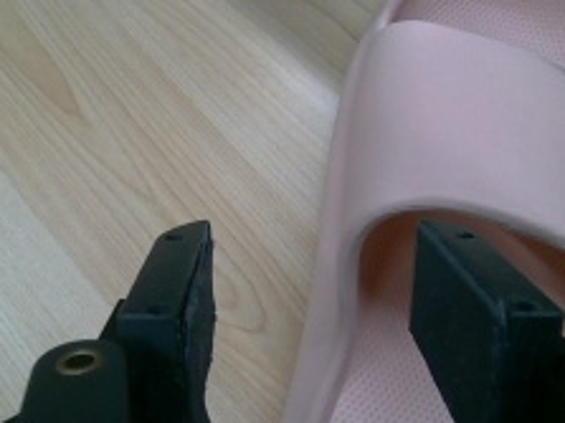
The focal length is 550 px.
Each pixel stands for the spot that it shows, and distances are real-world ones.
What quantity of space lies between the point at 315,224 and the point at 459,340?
0.124m

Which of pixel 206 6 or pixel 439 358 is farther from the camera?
pixel 206 6

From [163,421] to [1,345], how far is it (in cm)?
15.3

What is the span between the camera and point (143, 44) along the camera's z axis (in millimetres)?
236

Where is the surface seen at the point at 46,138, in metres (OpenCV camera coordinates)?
(-0.097, -0.030, 0.224)

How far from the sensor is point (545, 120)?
14.1 cm

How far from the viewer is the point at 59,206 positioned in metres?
0.214

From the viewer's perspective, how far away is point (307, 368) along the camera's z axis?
0.166m

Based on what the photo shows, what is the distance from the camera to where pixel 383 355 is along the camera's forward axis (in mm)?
160

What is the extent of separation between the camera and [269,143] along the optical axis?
21.8 centimetres

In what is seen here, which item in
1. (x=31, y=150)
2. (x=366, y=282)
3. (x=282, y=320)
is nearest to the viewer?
(x=366, y=282)

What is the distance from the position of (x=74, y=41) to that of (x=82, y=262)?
0.100 m

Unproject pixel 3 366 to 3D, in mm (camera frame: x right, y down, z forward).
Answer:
(-101, 56, 194)

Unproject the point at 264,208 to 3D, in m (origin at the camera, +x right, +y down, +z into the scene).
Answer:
(-0.007, -0.001, 0.209)

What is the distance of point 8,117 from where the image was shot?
22.8cm

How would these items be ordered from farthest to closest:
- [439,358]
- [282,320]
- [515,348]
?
[282,320] > [439,358] > [515,348]

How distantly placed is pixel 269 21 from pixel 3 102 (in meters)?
0.118

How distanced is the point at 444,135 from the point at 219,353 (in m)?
0.109

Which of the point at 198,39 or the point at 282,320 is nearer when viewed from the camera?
the point at 282,320

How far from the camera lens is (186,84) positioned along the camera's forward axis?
229 millimetres

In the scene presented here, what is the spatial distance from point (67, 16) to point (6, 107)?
50 mm

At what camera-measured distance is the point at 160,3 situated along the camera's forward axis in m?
0.243

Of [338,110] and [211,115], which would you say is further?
[211,115]
